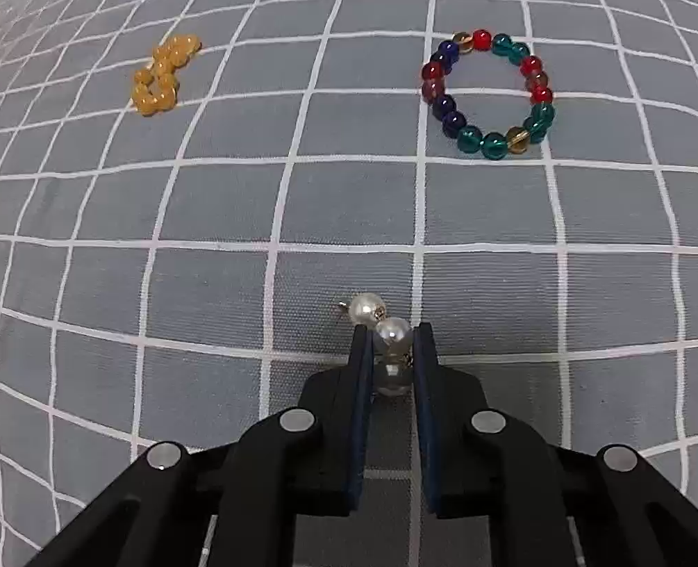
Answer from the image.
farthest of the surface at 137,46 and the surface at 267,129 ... The surface at 137,46.
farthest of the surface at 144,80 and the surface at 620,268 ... The surface at 144,80.
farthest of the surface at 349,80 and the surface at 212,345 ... The surface at 349,80.
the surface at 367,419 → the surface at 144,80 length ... 19.6 centimetres.
